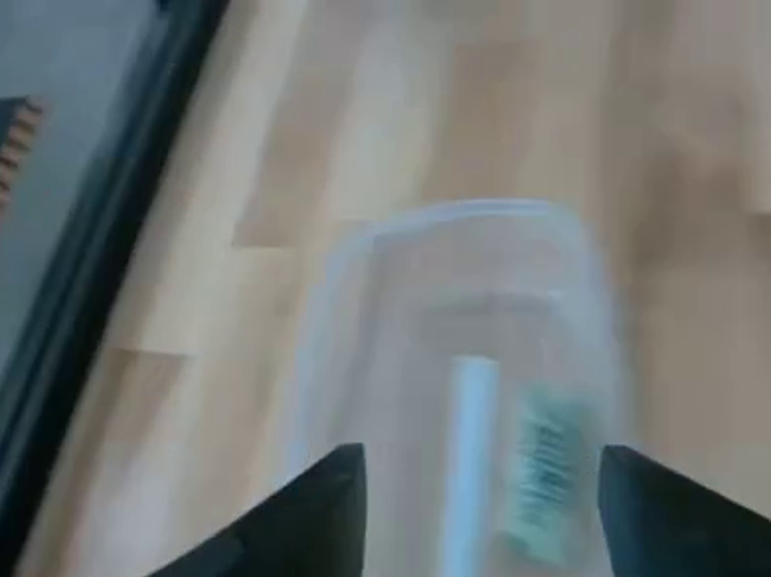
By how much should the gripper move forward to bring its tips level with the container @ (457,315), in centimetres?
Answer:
Approx. 13.9 centimetres.
